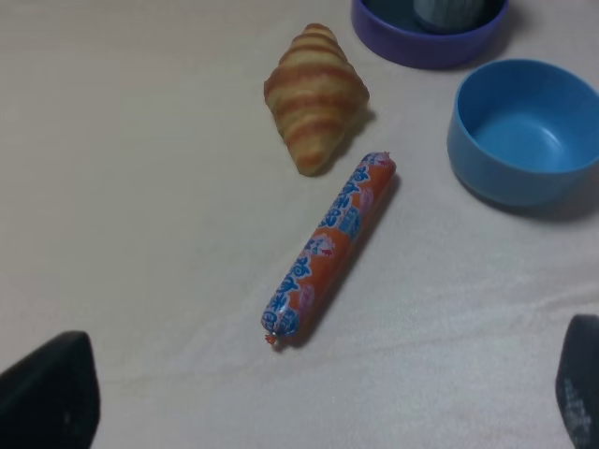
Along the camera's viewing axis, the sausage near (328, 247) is 38 cm out.
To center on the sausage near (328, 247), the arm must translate right.
